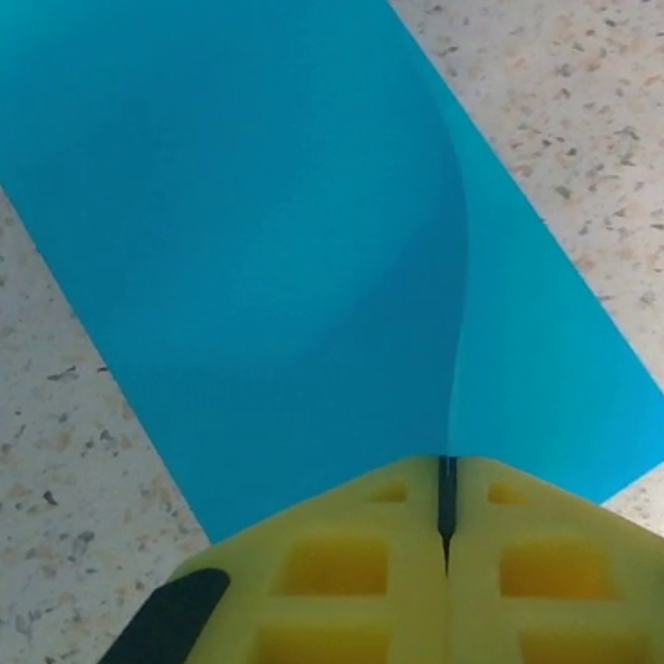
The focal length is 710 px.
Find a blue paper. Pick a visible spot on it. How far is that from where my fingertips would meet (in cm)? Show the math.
Where the fingertips would meet: pixel (449, 495), depth: about 9.3 cm
Blue paper: pixel (322, 293), depth: about 14.9 cm
Forward = object depth - fingertip depth = 14.9 - 9.3 = 5.6 cm
Right of the fingertips: about -2.6 cm
Down from the fingertips: about -2.2 cm
Distance = sqrt(forward^2 + right^2 + down^2) = sqrt(5.6^2 + (-2.6)^2 + (-2.2)^2) = 6.6 cm
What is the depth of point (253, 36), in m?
0.159
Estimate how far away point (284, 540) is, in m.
0.068
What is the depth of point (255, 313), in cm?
14.9
